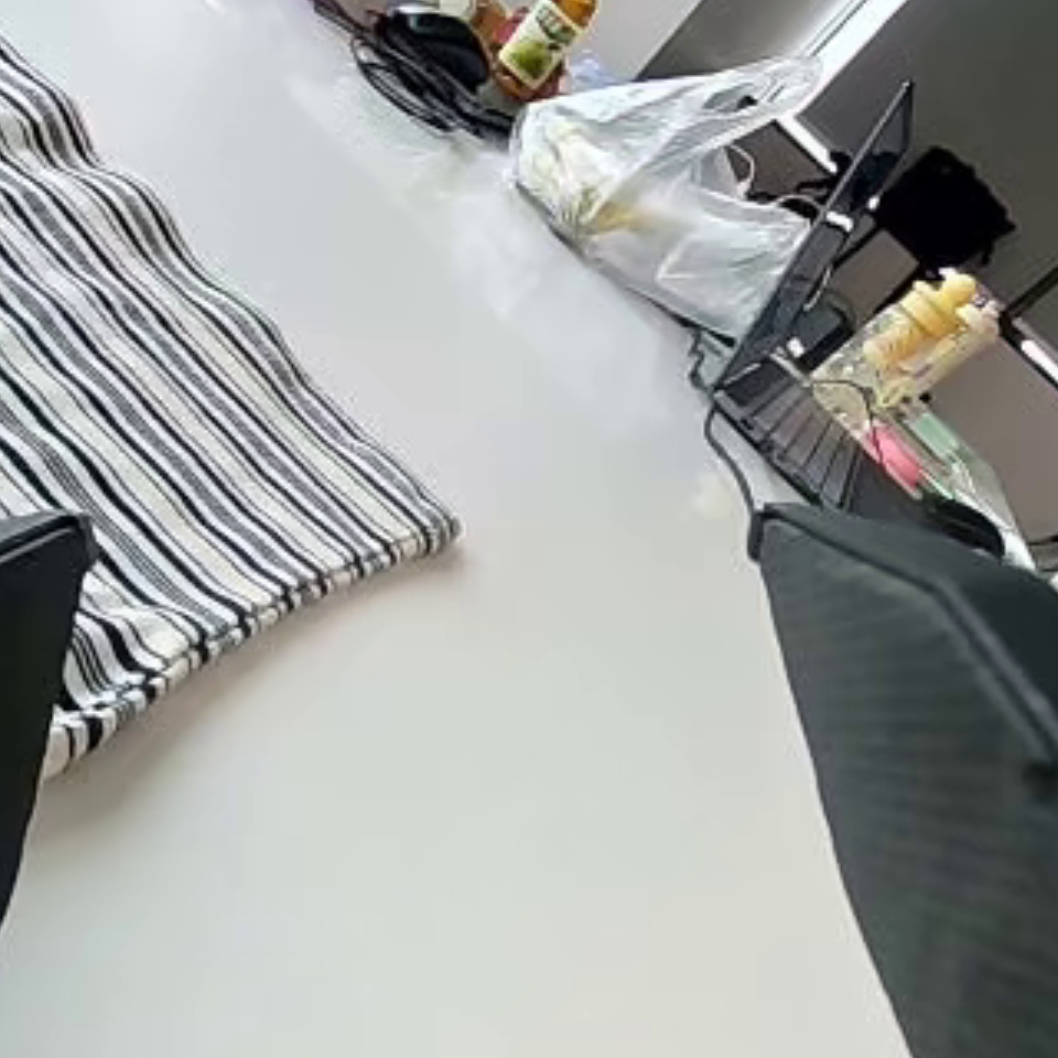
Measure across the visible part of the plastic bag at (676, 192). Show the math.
Actual size: about 18.8 cm
Opposite edges: (658, 83), (699, 321)
Size in the image = sqrt((699 - 658)^2 + (321 - 83)^2) = 242 px
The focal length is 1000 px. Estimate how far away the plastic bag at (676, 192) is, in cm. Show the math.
Depth = focal length * actual size / size in the image = 1000 * 18.8 / 242 = 77.7 cm
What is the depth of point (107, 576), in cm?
21.5
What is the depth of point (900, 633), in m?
0.074
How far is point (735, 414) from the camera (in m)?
0.734
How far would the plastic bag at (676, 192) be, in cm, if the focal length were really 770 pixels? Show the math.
Depth = focal length * actual size / size in the image = 770 * 18.8 / 242 = 59.8 cm
